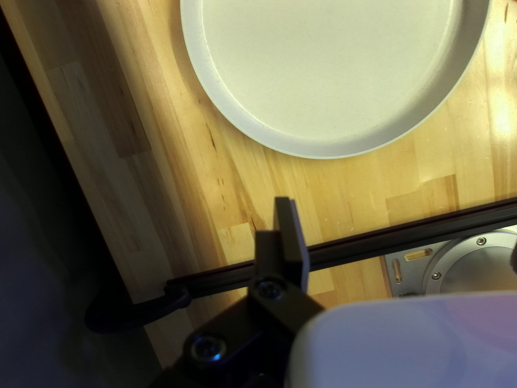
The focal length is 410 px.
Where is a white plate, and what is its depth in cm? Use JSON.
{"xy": [327, 73], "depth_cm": 36.2}
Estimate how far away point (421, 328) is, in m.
0.07
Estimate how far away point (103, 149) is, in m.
0.40
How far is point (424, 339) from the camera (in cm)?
7.1
